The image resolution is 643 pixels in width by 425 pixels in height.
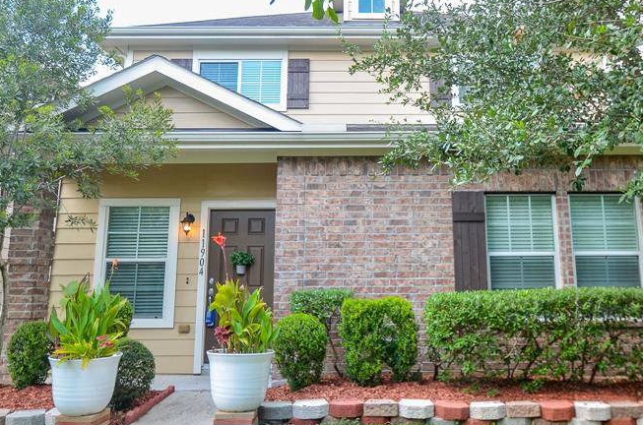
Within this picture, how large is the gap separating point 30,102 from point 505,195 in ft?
18.0

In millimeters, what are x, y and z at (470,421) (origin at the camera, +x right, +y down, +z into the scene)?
(1342, 1869, 4900)

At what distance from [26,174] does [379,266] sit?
3.89 metres

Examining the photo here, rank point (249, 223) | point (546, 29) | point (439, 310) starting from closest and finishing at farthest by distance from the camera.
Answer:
point (546, 29) → point (439, 310) → point (249, 223)

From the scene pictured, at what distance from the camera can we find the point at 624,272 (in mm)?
6621

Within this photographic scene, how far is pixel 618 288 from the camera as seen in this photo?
17.8 feet

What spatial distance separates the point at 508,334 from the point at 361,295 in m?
1.87

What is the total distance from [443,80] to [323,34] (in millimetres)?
3815

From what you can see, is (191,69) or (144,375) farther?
(191,69)

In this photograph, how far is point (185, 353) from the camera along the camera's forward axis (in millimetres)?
7853

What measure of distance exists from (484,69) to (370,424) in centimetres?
337

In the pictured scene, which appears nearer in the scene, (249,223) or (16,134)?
(16,134)

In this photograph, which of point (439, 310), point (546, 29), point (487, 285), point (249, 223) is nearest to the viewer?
point (546, 29)

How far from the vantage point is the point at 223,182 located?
808cm

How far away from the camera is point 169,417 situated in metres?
5.70

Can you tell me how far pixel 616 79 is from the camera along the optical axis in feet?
12.4

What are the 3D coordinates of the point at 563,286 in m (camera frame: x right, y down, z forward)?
(2.98, 0.91, 6.51)

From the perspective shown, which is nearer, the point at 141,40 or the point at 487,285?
the point at 487,285

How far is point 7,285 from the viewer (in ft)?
20.8

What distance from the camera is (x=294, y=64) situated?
29.4ft

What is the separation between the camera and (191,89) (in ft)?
23.7

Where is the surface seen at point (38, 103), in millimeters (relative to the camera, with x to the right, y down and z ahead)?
(-2990, -1174, 6079)

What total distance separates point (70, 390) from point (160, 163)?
2.56 metres
